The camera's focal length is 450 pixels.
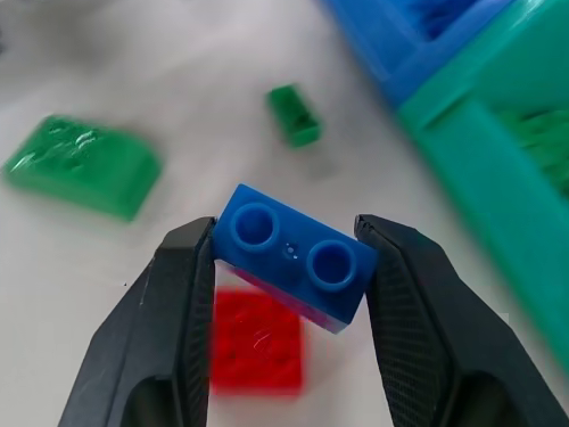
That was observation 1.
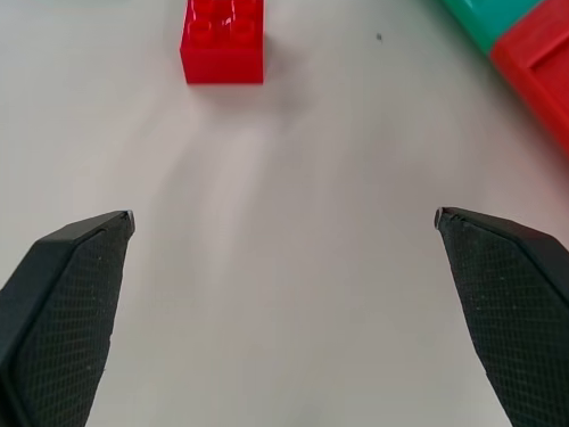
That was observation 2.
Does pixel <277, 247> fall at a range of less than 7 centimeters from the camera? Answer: No
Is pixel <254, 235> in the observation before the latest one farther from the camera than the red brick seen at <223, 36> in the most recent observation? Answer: No
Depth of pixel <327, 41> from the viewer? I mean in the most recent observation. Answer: 20.2 centimeters
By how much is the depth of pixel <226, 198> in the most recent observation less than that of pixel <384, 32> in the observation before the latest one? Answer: 3.8 centimeters
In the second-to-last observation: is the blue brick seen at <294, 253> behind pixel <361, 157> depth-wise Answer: No
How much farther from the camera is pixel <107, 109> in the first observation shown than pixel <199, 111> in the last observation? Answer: 4.4 centimeters
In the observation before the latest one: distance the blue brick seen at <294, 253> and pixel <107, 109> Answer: 18.0 centimeters
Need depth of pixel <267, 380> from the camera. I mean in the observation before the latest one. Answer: 14.3 centimeters
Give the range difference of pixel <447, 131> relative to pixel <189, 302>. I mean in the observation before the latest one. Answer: 10.8 centimeters
